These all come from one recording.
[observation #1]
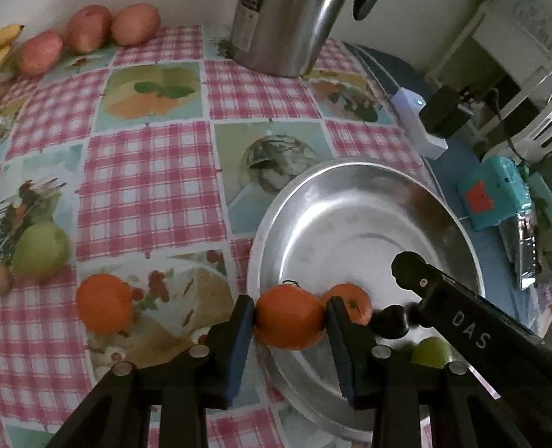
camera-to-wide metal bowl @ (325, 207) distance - 0.213 meters.
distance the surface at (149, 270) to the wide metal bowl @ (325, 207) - 0.145 meters.
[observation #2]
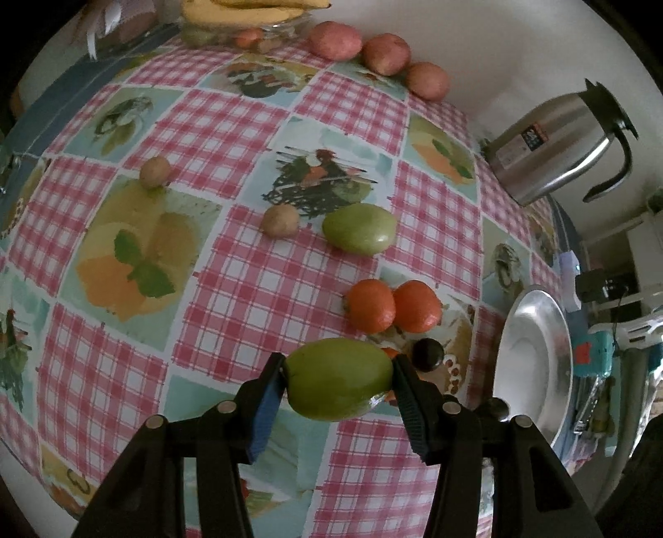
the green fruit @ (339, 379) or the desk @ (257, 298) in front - The green fruit.
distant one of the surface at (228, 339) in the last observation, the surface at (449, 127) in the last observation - The surface at (449, 127) in the last observation.
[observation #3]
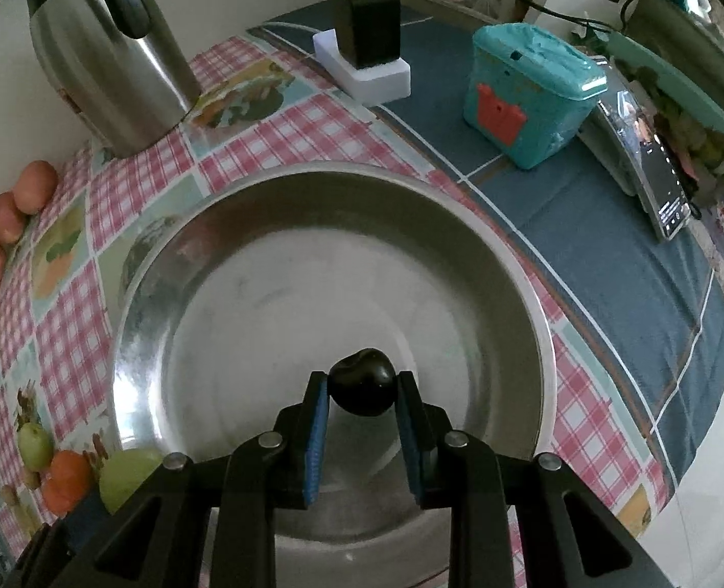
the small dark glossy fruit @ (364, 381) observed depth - 0.108 meters.
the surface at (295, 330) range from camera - 0.164 meters.
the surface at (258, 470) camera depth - 0.063 meters.
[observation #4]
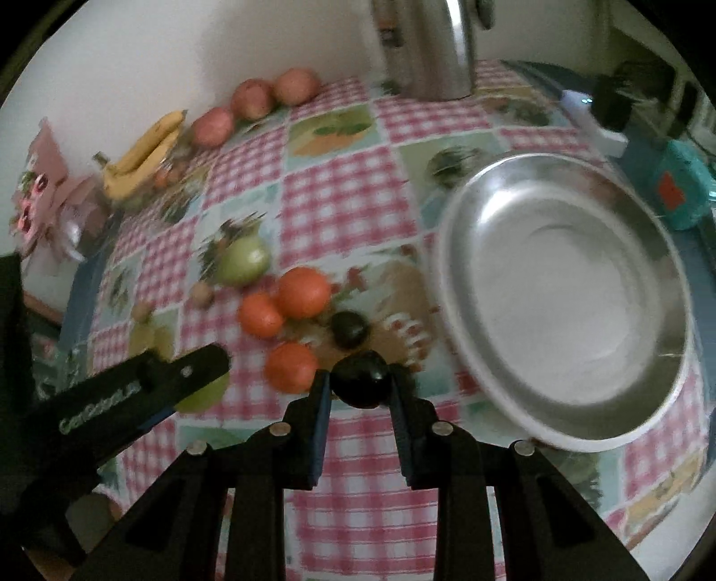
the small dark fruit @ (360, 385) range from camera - 0.109 meters.
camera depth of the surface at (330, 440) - 0.167 meters.
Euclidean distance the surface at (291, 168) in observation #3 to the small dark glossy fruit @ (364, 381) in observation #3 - 0.118 meters.
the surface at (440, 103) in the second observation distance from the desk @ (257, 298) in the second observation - 0.417 meters.
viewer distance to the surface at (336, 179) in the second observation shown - 0.202 meters.
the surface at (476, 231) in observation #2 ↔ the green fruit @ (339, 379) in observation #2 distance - 0.243 meters.
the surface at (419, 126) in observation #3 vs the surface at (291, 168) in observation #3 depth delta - 0.045 meters.
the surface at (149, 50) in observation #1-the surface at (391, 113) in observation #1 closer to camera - The surface at (149, 50) in observation #1.
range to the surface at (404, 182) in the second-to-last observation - 0.148 meters.
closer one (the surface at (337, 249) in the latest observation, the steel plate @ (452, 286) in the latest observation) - The steel plate @ (452, 286) in the latest observation.
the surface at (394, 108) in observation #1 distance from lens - 0.328 meters.
